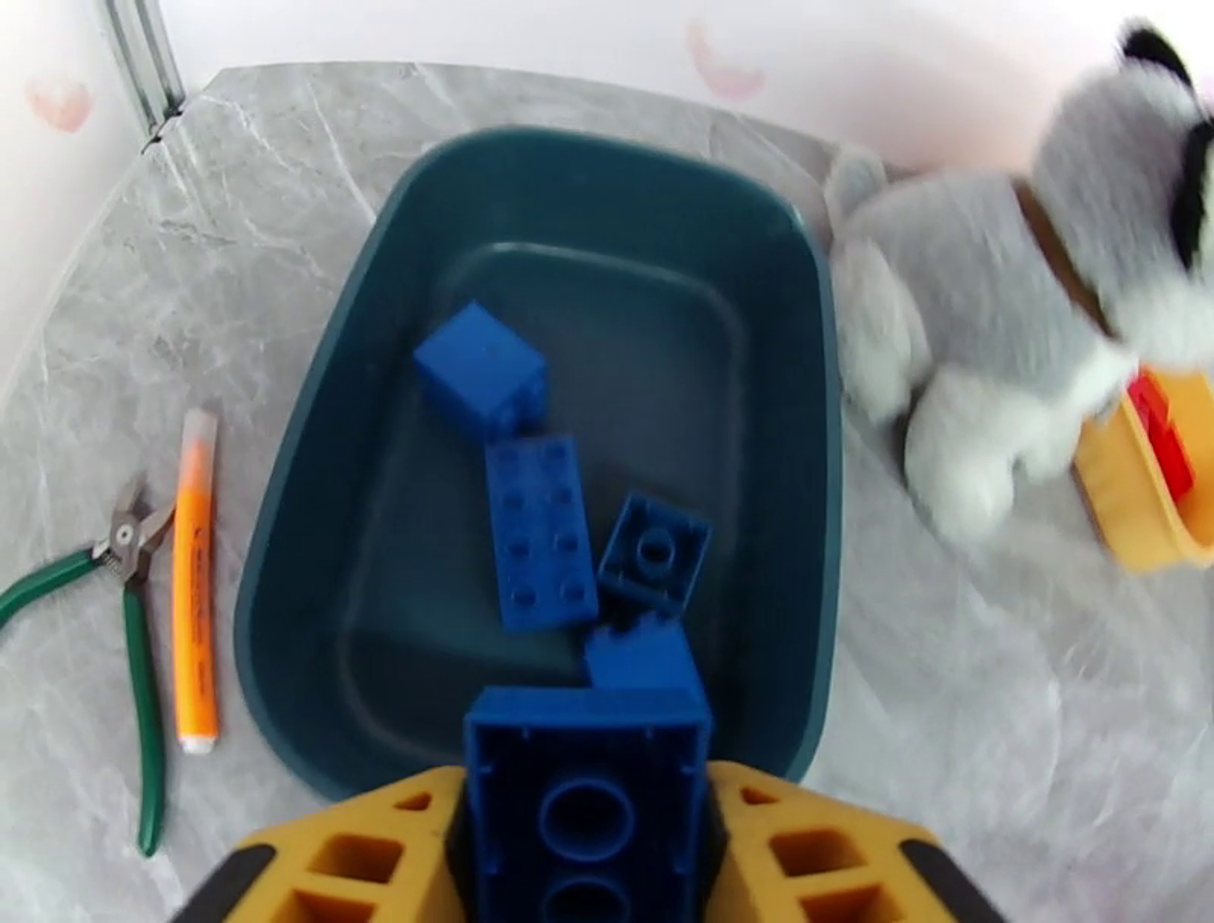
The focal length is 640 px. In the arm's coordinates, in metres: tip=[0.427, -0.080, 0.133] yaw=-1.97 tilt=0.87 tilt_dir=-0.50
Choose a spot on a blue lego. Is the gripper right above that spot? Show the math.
Blue lego: pixel (586, 752)
Spot straight below the gripper: (604, 788)
Error right in the picture ≈ -0.005 m
Error up in the picture ≈ 0.007 m
Picture right, in the arm's axes = (cos(yaw), sin(yaw)) = (cos(-1.97), sin(-1.97)) = (-0.389, -0.921)
Picture up, in the arm's axes = (-sin(yaw), cos(yaw)) = (0.921, -0.389)
Move = error right × picture right + error up × picture up = -0.005 × (-0.389, -0.921) + 0.007 × (0.921, -0.389) = (0.008, 0.002) m
Target = tip + move = (0.427, -0.080) + (0.008, 0.002) = (0.435, -0.078) m
Length of the move = √(0.008² + 0.002²) = 0.008 m
Lined up (within 0.02 m)? 0.008 < 0.02, so yes
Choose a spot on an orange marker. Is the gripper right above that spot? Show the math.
Orange marker: pixel (193, 579)
Spot straight below the gripper: (604, 788)
Error right in the picture ≈ -0.134 m
Error up in the picture ≈ 0.051 m
Picture right, in the arm's axes = (cos(yaw), sin(yaw)) = (cos(-1.97), sin(-1.97)) = (-0.389, -0.921)
Picture up, in the arm's axes = (-sin(yaw), cos(yaw)) = (0.921, -0.389)
Move = error right × picture right + error up × picture up = -0.134 × (-0.389, -0.921) + 0.051 × (0.921, -0.389) = (0.099, 0.104) m
Target = tip + move = (0.427, -0.080) + (0.099, 0.104) = (0.526, 0.024) m
Length of the move = √(0.099² + 0.104²) = 0.144 m
Lined up (within 0.02 m)? 0.144 ≥ 0.02, so no
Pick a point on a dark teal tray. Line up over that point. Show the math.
Dark teal tray: pixel (320, 501)
Spot straight below the gripper: (604, 788)
Error right in the picture ≈ -0.076 m
Error up in the picture ≈ 0.074 m
Picture right, in the arm's axes = (cos(yaw), sin(yaw)) = (cos(-1.97), sin(-1.97)) = (-0.389, -0.921)
Picture up, in the arm's axes = (-sin(yaw), cos(yaw)) = (0.921, -0.389)
Move = error right × picture right + error up × picture up = -0.076 × (-0.389, -0.921) + 0.074 × (0.921, -0.389) = (0.098, 0.041) m
Target = tip + move = (0.427, -0.080) + (0.098, 0.041) = (0.525, -0.039) m
Length of the move = √(0.098² + 0.041²) = 0.106 m
Already lined up (within 0.02 m)? 0.106 ≥ 0.02, so no
